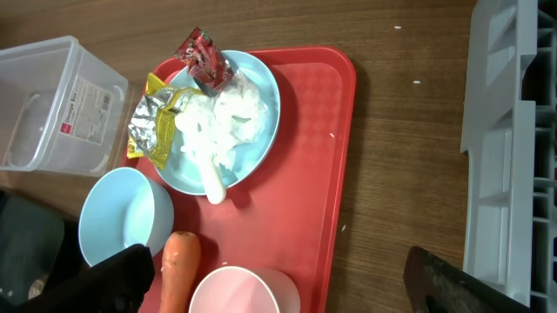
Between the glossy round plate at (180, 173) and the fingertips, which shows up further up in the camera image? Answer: The glossy round plate at (180, 173).
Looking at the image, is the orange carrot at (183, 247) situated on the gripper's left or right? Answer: Left.
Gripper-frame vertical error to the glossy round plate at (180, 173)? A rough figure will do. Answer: Down: 10 cm.
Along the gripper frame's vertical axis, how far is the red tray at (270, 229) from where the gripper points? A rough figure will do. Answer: Down: 12 cm.
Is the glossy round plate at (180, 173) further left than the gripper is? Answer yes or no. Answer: Yes.
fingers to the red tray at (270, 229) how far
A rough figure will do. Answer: 21 cm.
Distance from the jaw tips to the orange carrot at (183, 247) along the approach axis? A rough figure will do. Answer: 15 cm.
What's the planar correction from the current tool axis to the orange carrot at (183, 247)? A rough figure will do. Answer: Left: 10 cm, down: 13 cm.
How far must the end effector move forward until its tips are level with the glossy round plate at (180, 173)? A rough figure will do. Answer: 24 cm.
